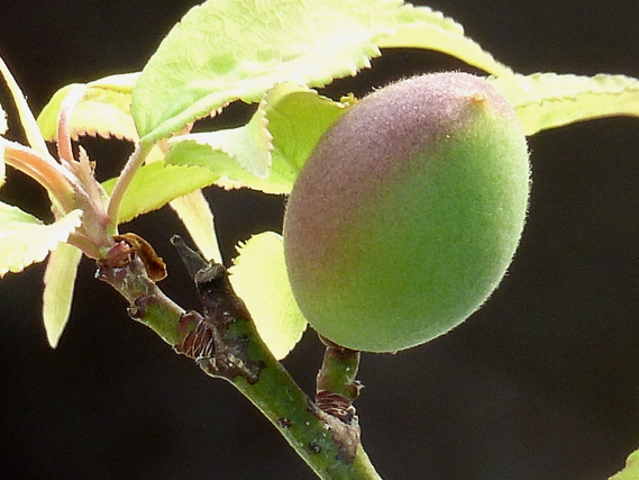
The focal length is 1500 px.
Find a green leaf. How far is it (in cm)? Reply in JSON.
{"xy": [279, 47], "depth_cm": 11.8}
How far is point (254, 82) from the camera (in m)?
0.115
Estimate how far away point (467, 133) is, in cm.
11.6
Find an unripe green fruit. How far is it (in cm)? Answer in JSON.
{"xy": [408, 213], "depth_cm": 11.7}
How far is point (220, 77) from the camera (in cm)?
11.9
